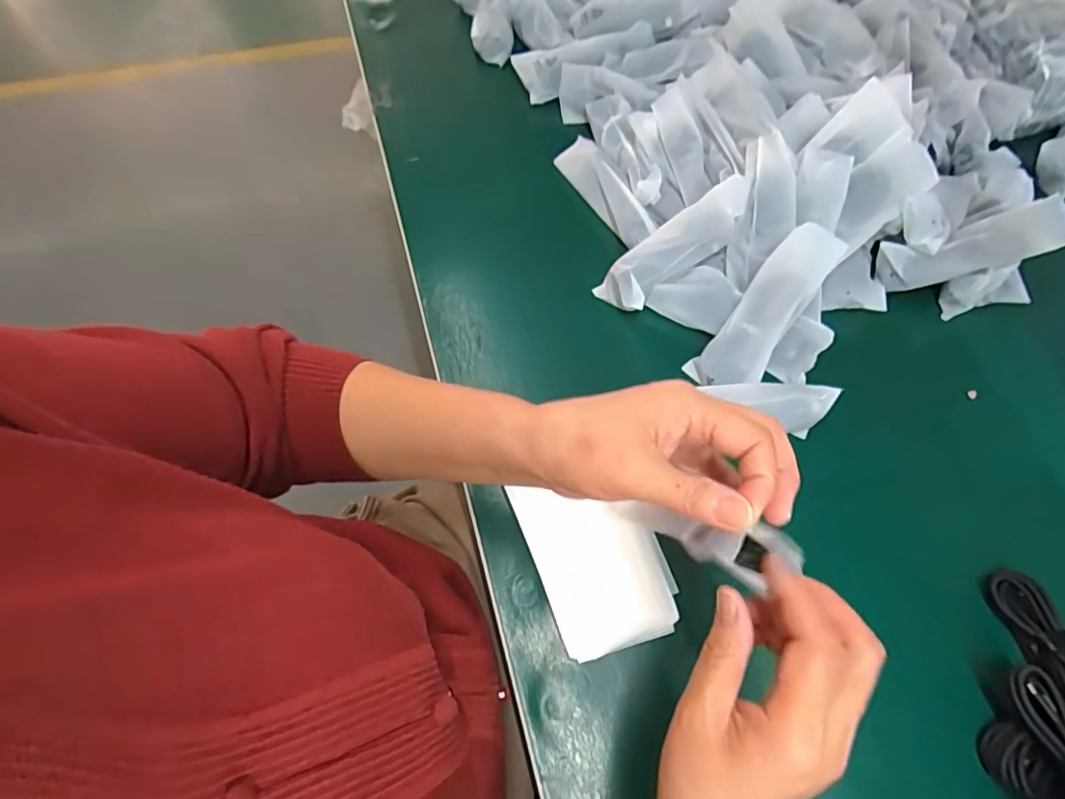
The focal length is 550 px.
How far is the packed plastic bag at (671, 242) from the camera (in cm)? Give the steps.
Endpoints: (599, 298), (749, 186)
Actual size ~ 16.1 cm
Size in pixels = sqrt((749 - 599)**2 + (298 - 186)**2) = 187 px
Distance from the camera = focal length * actual size / size in pixels = 550 * 16.1 / 187 = 47.4 cm
